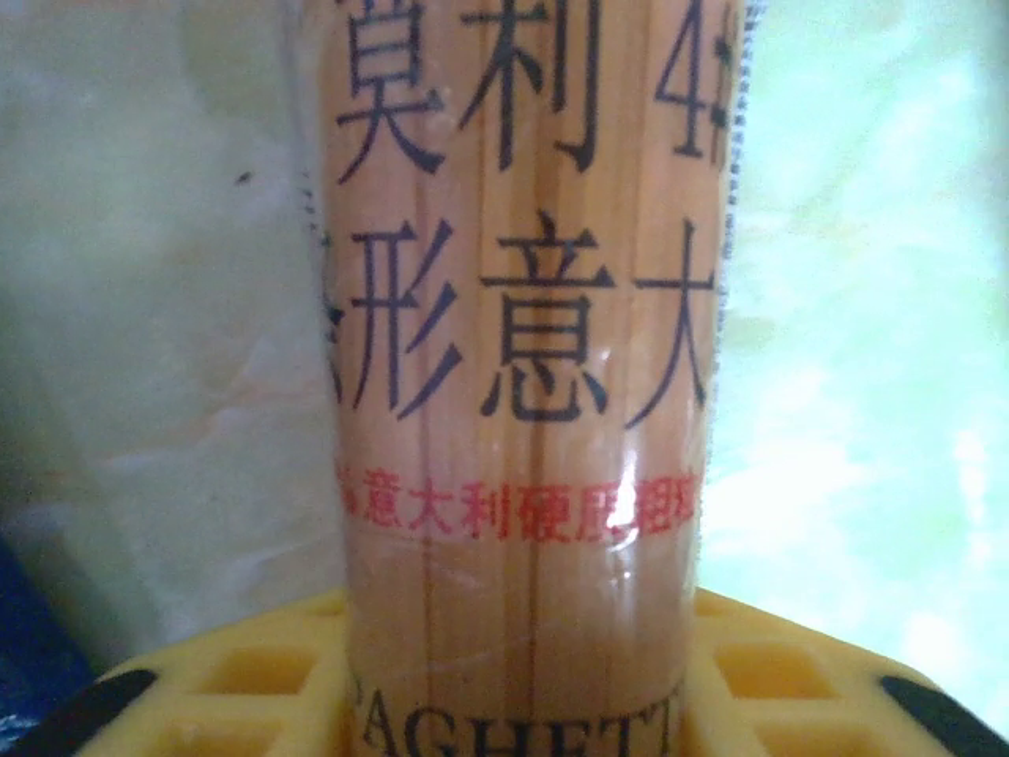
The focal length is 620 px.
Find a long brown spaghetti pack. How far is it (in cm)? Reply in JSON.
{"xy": [527, 153], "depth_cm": 4.8}
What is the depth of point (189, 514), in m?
0.09
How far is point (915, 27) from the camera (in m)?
0.09
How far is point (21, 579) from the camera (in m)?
0.09
